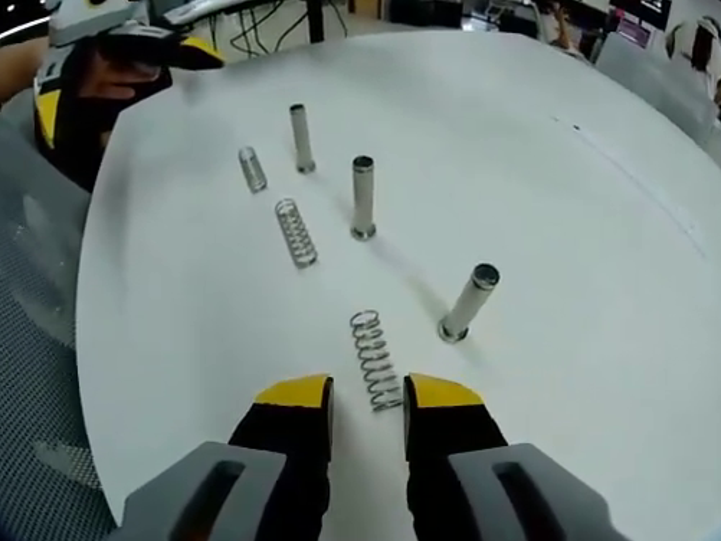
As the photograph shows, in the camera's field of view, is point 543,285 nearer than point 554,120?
Yes

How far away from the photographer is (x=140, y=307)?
0.548 feet

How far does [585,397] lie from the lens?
0.426 feet

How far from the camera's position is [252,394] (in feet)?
0.464

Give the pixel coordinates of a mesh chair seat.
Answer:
[0, 335]

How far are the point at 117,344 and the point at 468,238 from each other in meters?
0.249

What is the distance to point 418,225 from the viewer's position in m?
0.205

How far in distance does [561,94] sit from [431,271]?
1.565 ft

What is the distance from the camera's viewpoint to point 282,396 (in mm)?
91

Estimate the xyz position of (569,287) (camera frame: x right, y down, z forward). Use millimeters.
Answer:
(141, 14, 172)

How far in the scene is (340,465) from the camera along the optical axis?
4.81 inches

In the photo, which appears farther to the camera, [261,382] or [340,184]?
[340,184]

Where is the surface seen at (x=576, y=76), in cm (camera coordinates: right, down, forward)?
(51.7, -44.1, 47.5)

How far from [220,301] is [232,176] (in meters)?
0.125

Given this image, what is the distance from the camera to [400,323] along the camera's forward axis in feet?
0.540

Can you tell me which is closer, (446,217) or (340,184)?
(446,217)

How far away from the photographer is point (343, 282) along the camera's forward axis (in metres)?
0.179

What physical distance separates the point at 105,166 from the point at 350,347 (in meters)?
0.383
